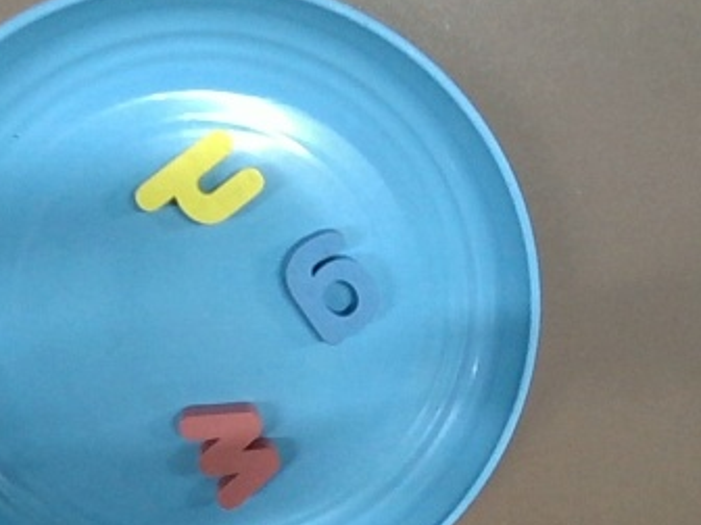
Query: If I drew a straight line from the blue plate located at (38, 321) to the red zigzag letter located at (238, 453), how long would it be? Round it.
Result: about 7 cm
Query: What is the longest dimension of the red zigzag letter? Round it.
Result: about 3 cm
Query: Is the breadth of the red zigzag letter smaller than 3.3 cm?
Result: yes
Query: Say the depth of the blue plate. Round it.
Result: about 24 cm
